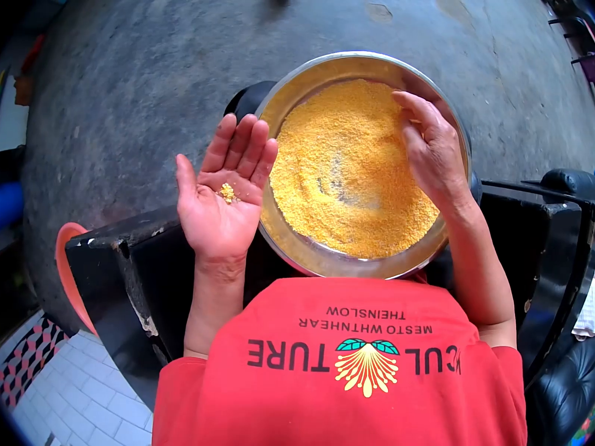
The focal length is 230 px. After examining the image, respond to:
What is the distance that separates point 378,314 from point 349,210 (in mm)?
145

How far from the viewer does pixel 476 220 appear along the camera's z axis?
17.6cm

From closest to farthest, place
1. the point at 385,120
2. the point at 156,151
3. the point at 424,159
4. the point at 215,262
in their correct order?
the point at 424,159 < the point at 215,262 < the point at 385,120 < the point at 156,151

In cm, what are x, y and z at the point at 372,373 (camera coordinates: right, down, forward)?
(6.1, 12.6, 15.3)

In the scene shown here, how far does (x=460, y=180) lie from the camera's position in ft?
0.561

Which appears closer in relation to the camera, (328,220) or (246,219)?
(246,219)

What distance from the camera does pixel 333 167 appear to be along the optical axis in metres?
0.283

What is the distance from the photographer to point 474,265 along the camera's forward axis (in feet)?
0.633

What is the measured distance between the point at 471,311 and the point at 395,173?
8.03 inches

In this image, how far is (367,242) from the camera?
11.90 inches

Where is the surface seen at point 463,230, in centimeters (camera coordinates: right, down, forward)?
(16.2, 0.7, 18.2)

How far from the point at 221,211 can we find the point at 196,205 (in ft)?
0.091

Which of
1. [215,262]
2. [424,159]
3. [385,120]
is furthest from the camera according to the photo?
[385,120]

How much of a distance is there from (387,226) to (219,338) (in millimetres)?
250

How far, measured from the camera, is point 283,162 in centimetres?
27.7

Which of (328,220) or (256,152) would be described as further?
(328,220)

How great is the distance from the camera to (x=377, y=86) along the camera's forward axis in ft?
0.814

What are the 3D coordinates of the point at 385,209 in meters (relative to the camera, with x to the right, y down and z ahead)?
(0.118, -0.019, 0.294)

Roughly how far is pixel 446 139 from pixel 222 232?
229mm

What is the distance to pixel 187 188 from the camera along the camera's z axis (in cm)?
19.8

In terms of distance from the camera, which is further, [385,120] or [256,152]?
[385,120]

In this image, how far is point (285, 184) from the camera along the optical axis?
28.5cm

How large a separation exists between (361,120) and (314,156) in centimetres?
7.7
